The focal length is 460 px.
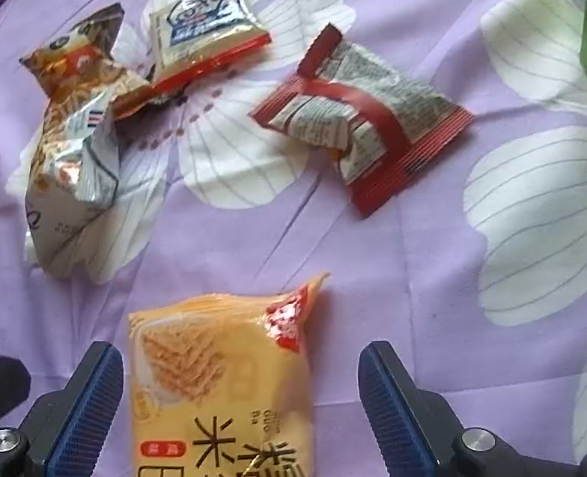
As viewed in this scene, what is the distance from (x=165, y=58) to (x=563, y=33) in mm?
220

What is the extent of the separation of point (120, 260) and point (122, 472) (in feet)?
0.337

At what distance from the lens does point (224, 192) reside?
0.213 m

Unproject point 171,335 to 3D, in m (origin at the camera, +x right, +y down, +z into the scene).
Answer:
(-0.042, 0.034, 0.154)

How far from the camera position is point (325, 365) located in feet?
0.536

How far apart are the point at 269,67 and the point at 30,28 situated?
1.012 ft

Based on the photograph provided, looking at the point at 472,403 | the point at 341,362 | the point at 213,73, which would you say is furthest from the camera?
the point at 213,73

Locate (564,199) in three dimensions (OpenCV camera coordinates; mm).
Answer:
(105, -14, 155)

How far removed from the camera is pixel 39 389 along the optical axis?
20.0 cm

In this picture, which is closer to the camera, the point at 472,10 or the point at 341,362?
the point at 341,362

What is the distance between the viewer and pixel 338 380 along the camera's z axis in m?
0.159

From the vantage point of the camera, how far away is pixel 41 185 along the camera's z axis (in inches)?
8.02

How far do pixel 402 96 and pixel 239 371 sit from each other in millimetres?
125

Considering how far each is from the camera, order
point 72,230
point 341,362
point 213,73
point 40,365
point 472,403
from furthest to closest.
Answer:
point 213,73
point 72,230
point 40,365
point 341,362
point 472,403

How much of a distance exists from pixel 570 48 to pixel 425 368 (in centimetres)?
16.3

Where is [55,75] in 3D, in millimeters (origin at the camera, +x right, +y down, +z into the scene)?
(-141, -99, 239)

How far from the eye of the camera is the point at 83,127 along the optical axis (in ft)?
0.704

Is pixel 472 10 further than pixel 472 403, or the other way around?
pixel 472 10

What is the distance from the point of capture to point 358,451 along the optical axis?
14.5 cm

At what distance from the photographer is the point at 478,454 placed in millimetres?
70

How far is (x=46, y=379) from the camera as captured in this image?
0.659ft

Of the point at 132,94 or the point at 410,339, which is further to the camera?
the point at 132,94

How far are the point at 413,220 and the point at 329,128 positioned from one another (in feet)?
0.165
